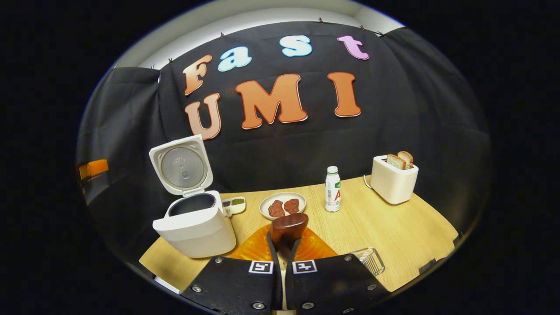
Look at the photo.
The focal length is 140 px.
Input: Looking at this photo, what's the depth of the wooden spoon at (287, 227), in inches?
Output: 3.8 in.
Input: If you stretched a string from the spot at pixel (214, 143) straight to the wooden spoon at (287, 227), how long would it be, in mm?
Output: 871 mm.
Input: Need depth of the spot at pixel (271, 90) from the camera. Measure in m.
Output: 0.699 m.
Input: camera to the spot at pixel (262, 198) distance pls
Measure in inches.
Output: 28.5 in.
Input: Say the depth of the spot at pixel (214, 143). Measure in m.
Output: 0.830 m.
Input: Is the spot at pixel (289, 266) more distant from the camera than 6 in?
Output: No.
